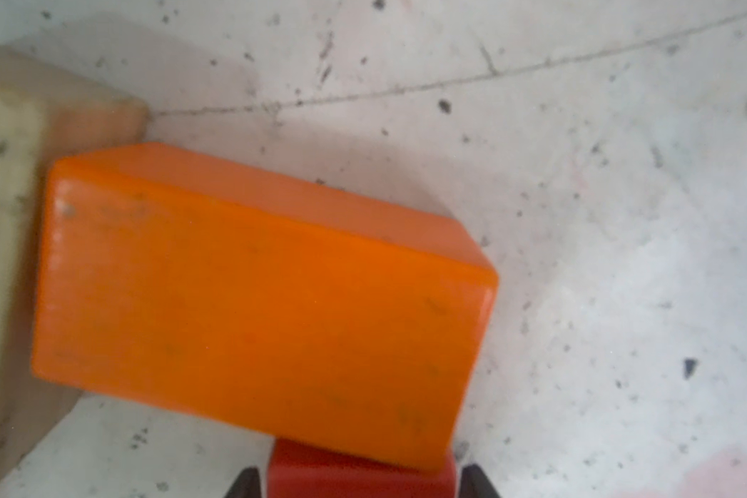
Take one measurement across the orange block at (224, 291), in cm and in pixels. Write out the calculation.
True span ≈ 5.8 cm
Endpoints: (42, 246), (477, 354)
Span in pixels = sqrt((477 - 42)^2 + (354 - 246)^2) = 448 px
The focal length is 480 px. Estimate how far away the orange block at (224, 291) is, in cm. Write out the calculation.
Distance = focal length * true span / span in pixels = 480 * 5.8 / 448 = 6.2 cm
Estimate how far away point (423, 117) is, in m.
0.086
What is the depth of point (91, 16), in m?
0.083
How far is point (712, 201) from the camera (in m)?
0.088
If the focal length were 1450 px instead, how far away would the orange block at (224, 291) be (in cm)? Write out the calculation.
Distance = focal length * true span / span in pixels = 1450 * 5.8 / 448 = 18.8 cm
